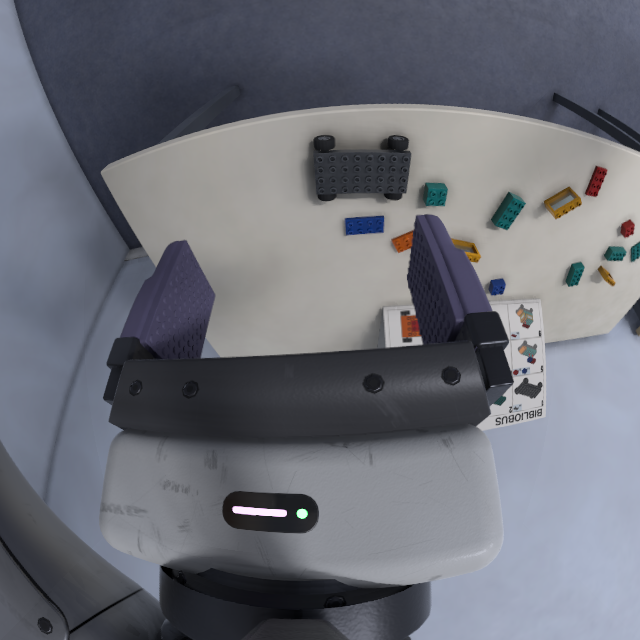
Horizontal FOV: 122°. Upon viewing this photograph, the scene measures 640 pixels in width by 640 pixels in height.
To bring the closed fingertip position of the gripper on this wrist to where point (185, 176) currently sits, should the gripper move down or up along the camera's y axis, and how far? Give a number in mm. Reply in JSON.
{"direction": "up", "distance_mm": 189}

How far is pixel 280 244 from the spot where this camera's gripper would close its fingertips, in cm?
39.6

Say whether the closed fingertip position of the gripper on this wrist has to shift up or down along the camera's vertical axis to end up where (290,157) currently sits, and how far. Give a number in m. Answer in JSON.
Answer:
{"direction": "up", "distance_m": 0.199}

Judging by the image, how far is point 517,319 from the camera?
0.616 metres

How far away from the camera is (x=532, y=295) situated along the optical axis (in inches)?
24.12

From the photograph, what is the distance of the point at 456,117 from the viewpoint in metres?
0.313

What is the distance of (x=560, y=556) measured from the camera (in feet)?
1.436

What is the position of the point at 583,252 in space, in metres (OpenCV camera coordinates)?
(0.599, -0.154, 0.486)

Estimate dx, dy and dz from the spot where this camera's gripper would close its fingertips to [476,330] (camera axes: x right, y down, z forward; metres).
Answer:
(0.050, 0.030, -0.055)

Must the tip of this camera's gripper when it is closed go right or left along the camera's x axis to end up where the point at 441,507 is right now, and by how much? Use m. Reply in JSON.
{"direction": "right", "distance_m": 0.031}

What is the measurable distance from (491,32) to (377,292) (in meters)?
1.078

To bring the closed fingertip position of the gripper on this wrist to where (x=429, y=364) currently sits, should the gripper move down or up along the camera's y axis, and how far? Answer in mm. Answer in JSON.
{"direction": "down", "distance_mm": 37}

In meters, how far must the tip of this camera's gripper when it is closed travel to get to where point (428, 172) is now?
0.365

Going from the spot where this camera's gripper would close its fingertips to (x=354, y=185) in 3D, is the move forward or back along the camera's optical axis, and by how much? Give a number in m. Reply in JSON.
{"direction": "forward", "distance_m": 0.252}

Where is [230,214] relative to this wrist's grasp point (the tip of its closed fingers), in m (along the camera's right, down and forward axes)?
(-0.137, -0.143, 0.322)

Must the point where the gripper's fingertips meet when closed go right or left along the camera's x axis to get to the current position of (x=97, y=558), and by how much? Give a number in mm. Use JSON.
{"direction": "left", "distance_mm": 58}

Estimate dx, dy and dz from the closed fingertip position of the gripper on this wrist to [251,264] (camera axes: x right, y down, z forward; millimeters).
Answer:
(-120, -76, 415)

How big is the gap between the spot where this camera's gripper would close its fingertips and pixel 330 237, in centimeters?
38.5

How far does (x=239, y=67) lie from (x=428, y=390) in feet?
3.852

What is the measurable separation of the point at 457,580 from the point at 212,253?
927 mm
